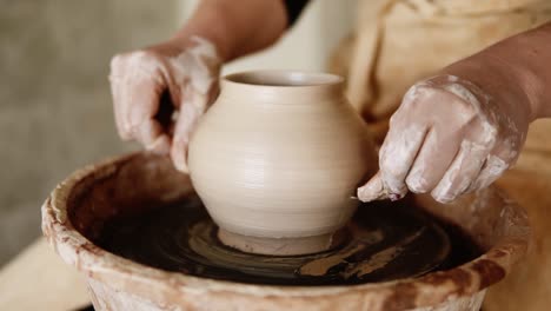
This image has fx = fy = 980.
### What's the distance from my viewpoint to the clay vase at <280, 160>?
73.6 centimeters.

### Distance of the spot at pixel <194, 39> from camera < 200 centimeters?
Yes.

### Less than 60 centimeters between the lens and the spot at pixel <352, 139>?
No.

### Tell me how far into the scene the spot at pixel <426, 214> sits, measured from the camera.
89.2 centimeters.

